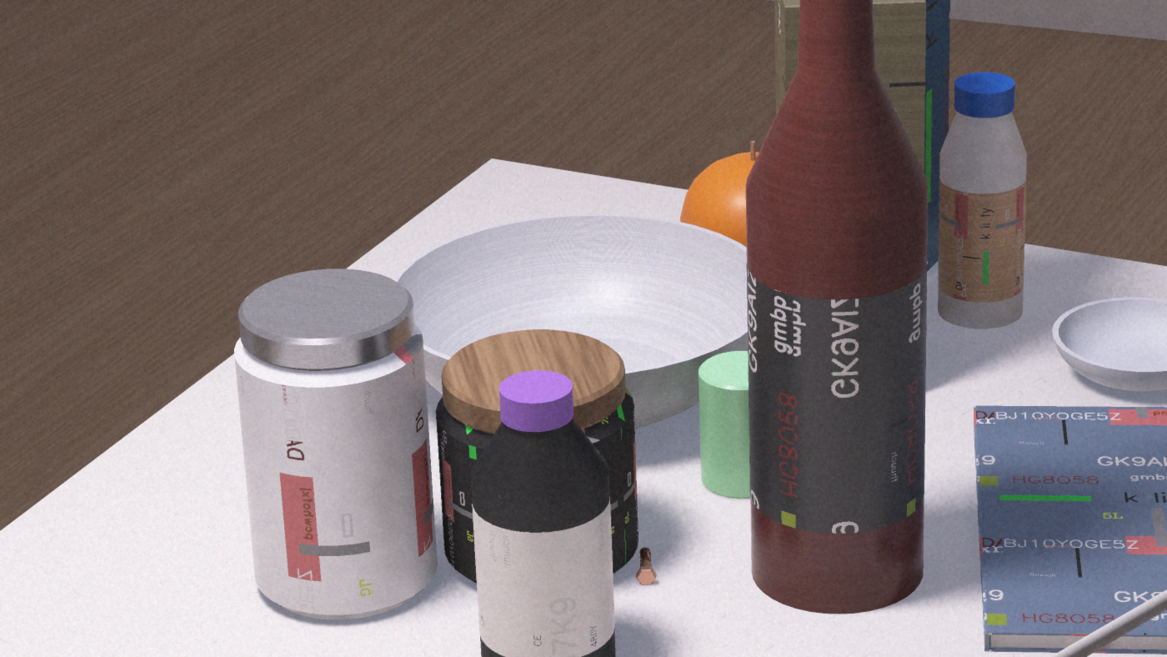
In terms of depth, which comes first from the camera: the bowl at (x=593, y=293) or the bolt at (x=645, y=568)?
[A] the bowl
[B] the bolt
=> B
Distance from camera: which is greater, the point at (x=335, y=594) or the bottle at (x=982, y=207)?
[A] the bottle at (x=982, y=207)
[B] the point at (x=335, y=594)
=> A
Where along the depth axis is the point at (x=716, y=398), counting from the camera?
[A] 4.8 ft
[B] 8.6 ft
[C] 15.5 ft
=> A
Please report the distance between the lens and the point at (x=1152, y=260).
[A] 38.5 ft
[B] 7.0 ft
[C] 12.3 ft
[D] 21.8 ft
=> C
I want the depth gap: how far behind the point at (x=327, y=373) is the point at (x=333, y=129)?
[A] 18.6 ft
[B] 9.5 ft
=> B
